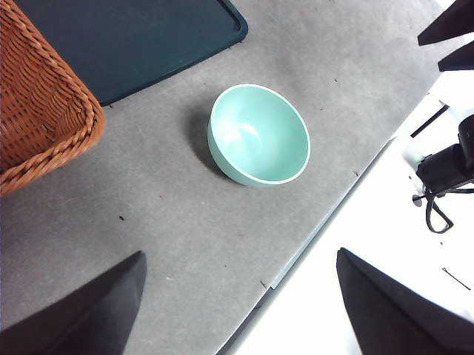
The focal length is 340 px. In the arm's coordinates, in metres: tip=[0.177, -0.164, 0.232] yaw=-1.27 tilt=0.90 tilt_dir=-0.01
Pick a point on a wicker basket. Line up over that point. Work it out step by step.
Wicker basket: at (52, 118)
Going straight down, the gripper lands at: (156, 316)
Offset right in the picture ~ -0.117 m
Offset up in the picture ~ 0.157 m
Picture right, in the arm's axes = (cos(yaw), sin(yaw)) = (cos(-1.27), sin(-1.27)) = (0.296, -0.955)
Picture up, in the arm's axes = (-sin(yaw), cos(yaw)) = (0.955, 0.296)
Move = offset right * picture right + offset up * picture up = -0.117 * (0.296, -0.955) + 0.157 * (0.955, 0.296) = (0.115, 0.158) m
Goal = tip + move = (0.177, -0.164) + (0.115, 0.158) = (0.292, -0.006) m
Distance to move = sqrt(0.115**2 + 0.158**2) = 0.195 m
Lined up before the move (within 0.02 m)? 0.195 >= 0.02, so no
